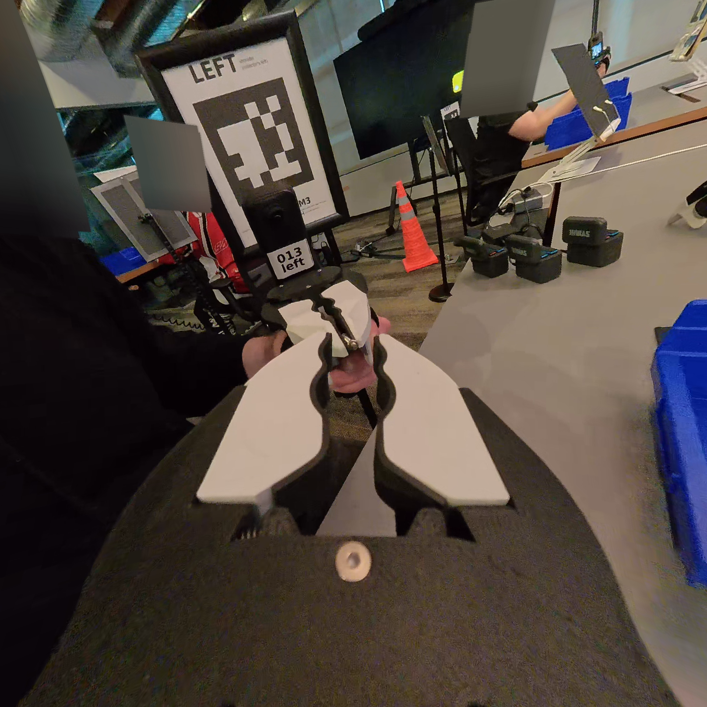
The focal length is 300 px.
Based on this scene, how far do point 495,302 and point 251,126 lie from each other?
52.4 cm

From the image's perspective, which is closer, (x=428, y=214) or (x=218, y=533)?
(x=218, y=533)

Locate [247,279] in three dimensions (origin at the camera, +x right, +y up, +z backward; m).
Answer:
(-0.536, 0.374, -1.503)

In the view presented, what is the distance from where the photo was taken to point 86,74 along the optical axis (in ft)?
10.89

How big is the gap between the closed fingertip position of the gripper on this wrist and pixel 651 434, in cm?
31.9

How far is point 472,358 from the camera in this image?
0.44 meters

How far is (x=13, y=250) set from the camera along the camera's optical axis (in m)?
0.24

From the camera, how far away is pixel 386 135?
339.6 centimetres

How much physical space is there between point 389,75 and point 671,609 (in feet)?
13.71

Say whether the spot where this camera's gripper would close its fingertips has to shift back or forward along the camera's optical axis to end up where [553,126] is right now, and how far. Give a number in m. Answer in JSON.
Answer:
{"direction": "forward", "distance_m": 1.170}

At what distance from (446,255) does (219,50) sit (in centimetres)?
248.6

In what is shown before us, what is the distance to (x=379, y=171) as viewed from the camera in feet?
15.99

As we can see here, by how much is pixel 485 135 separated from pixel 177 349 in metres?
2.00

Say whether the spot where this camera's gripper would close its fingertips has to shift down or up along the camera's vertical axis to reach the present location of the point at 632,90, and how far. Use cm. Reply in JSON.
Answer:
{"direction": "up", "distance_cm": 285.0}

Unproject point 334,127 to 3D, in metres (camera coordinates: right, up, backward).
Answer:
(-0.304, 3.699, -4.857)

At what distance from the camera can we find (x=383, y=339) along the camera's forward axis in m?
0.12

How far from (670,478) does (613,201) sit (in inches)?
33.68

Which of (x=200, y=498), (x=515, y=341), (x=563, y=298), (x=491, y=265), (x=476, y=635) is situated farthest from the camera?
(x=491, y=265)

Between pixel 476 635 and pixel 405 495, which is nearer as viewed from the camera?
pixel 476 635

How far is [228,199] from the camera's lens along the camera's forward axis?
0.53m

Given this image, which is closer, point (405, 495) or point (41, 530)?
point (405, 495)

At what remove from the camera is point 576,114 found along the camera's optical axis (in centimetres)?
129.1

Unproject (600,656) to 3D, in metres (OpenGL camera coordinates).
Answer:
(0.034, -0.042, -0.041)

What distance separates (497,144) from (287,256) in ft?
6.43

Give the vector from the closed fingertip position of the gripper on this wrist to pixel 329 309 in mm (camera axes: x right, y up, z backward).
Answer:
(-19, 27, -84)

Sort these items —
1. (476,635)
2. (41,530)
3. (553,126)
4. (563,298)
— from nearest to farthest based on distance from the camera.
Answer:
(476,635)
(41,530)
(563,298)
(553,126)

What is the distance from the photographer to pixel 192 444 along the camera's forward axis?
0.07m
